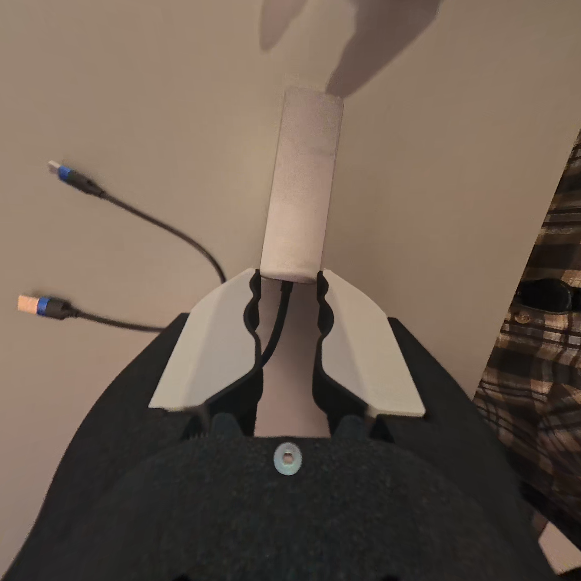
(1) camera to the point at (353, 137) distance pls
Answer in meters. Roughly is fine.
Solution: 0.18 m
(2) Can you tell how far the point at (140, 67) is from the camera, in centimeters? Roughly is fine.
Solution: 16 cm
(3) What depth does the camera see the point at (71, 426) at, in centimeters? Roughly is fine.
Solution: 21 cm
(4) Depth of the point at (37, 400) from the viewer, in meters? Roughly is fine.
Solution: 0.20 m
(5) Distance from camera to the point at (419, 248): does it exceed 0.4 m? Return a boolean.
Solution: false
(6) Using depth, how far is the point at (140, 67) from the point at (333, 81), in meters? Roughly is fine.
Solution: 0.13 m
